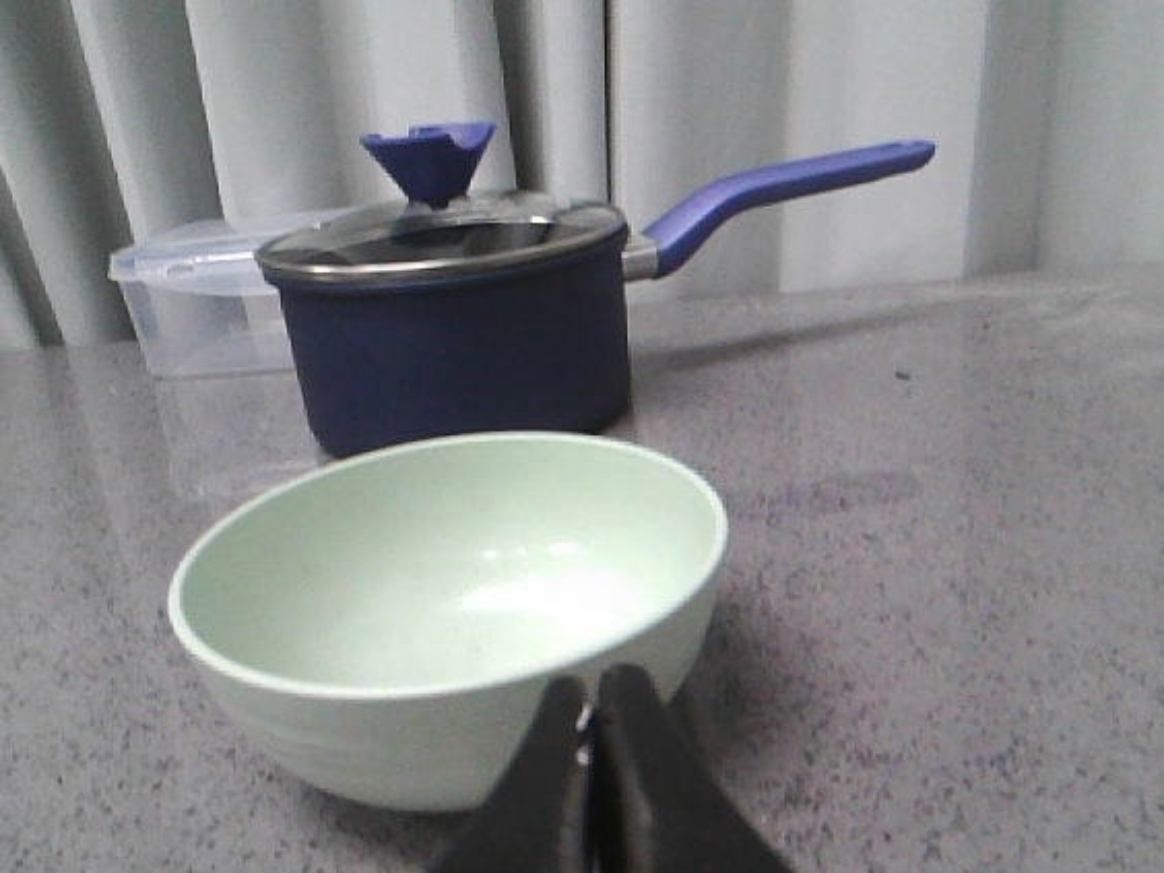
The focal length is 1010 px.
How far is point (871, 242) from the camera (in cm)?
67.7
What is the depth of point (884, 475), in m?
0.397
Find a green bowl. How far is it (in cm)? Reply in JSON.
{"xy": [380, 618], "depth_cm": 30.2}
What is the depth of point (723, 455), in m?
0.432
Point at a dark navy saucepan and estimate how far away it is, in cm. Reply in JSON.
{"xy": [450, 310], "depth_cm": 41.1}
